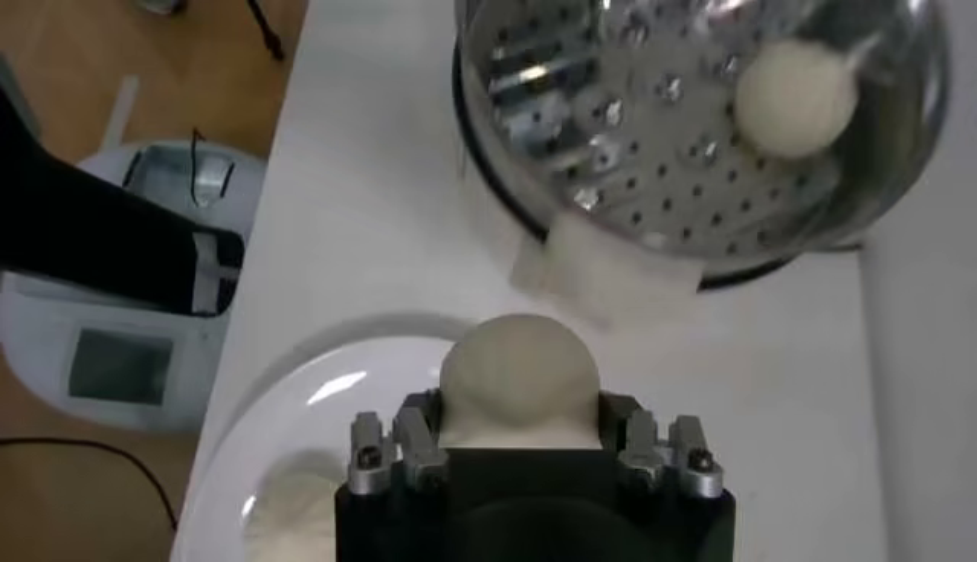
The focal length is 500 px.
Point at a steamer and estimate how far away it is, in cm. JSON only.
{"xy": [657, 182], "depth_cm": 34.5}
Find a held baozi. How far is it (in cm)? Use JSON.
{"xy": [516, 379], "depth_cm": 21.0}
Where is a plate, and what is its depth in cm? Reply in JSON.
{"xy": [299, 420], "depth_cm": 40.7}
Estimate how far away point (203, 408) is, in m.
0.915
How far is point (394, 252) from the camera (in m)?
0.467
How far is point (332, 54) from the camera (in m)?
0.516
